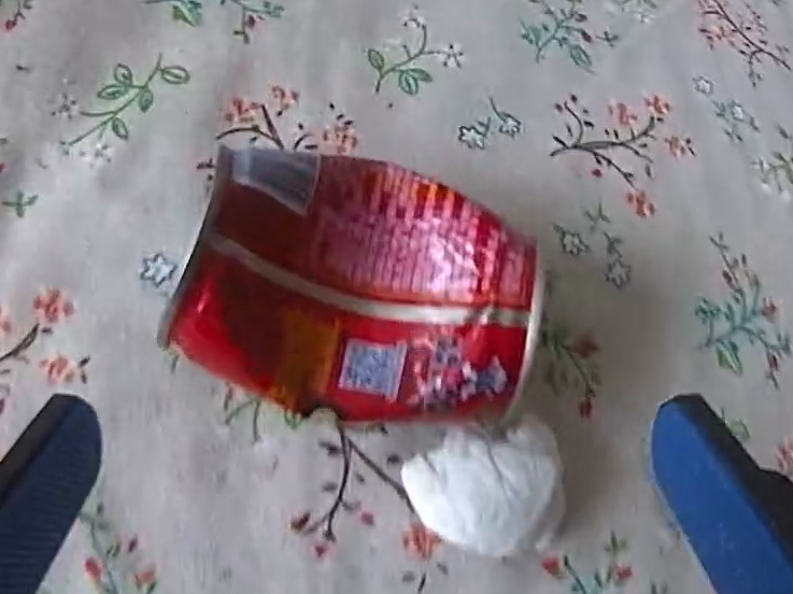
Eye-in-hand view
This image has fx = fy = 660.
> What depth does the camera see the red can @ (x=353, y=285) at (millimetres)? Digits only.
151
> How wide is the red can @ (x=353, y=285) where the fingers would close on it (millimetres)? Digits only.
75
